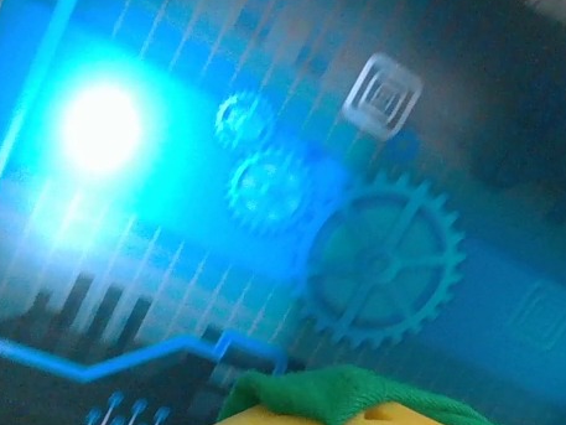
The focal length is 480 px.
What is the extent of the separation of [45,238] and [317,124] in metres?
0.398

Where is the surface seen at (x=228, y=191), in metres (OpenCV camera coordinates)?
(-0.075, -0.029, 0.686)

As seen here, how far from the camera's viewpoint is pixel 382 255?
73.9cm

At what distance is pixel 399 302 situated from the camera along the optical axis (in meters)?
0.761

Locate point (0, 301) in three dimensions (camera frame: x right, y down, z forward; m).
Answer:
(-0.383, 0.122, 0.682)

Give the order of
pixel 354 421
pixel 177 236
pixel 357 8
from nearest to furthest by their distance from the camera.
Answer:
pixel 354 421 < pixel 357 8 < pixel 177 236

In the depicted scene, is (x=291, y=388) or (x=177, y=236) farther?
(x=177, y=236)

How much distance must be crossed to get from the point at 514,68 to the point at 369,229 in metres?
0.319

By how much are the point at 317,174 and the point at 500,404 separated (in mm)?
553

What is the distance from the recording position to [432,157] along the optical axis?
2.327 feet

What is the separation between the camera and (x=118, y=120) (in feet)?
2.119

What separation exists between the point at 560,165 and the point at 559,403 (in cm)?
45.9

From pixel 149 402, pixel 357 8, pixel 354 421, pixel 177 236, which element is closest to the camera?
pixel 354 421

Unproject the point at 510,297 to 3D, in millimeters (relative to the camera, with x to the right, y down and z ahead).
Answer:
(388, 145, 783)

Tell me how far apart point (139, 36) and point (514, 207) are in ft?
1.963

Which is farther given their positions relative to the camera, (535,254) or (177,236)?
(535,254)

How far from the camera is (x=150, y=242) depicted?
68.9cm

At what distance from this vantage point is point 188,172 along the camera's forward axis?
2.209ft

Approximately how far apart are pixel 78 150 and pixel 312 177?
310 millimetres

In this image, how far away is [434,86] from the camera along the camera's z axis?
68.3cm

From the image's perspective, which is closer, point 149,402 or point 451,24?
point 451,24

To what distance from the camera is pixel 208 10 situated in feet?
2.053

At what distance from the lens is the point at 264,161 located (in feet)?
2.237
